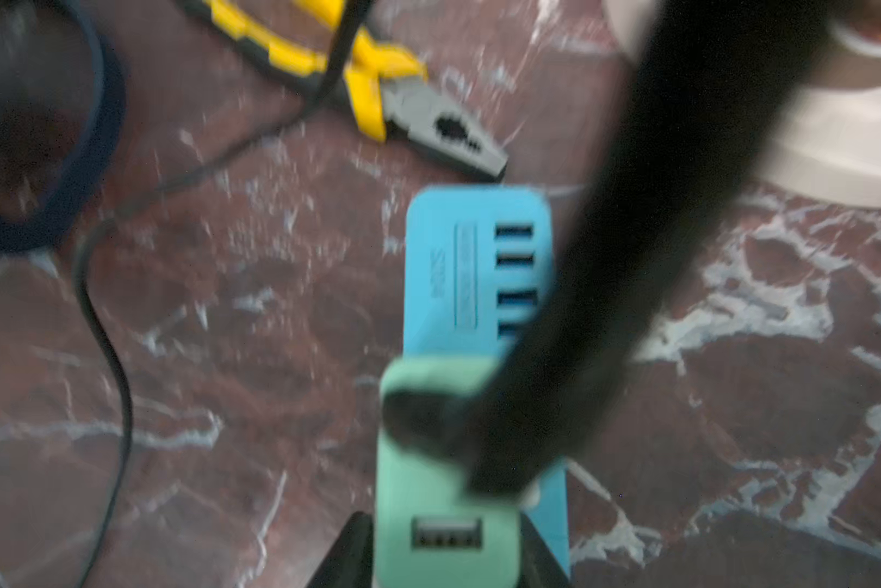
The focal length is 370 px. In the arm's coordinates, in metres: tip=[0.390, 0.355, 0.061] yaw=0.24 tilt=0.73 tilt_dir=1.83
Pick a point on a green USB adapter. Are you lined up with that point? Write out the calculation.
Green USB adapter: pixel (444, 544)
Going straight down, the gripper lands at: (438, 531)
Gap right in the picture ≈ 0.001 m
Gap up in the picture ≈ 0.006 m, ignoring height (the point only appears below the landing spot because of the viewpoint)
Picture right, in the arm's axes = (cos(yaw), sin(yaw)) = (cos(0.24), sin(0.24)) = (0.971, 0.238)
Picture up, in the arm's axes = (-sin(yaw), cos(yaw)) = (-0.238, 0.971)
Move = gap right · picture right + gap up · picture up = 0.001 · (0.971, 0.238) + 0.006 · (-0.238, 0.971) = (0.000, 0.006) m
Target = tip + move = (0.390, 0.355) + (0.000, 0.006) = (0.390, 0.361) m
Length of the move = √(0.000² + 0.006²) = 0.006 m
Lined up (within 0.02 m)? 0.006 < 0.02, so yes
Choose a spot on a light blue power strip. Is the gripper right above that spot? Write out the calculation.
Light blue power strip: pixel (466, 272)
Going straight down, the gripper lands at: (438, 531)
Gap right in the picture ≈ 0.009 m
Gap up in the picture ≈ 0.070 m
Picture right, in the arm's axes = (cos(yaw), sin(yaw)) = (cos(0.24), sin(0.24)) = (0.971, 0.238)
Picture up, in the arm's axes = (-sin(yaw), cos(yaw)) = (-0.238, 0.971)
Move = gap right · picture right + gap up · picture up = 0.009 · (0.971, 0.238) + 0.070 · (-0.238, 0.971) = (-0.008, 0.070) m
Target = tip + move = (0.390, 0.355) + (-0.008, 0.070) = (0.382, 0.425) m
Length of the move = √((-0.008)² + 0.070²) = 0.070 m
Lined up (within 0.02 m)? 0.070 ≥ 0.02, so no
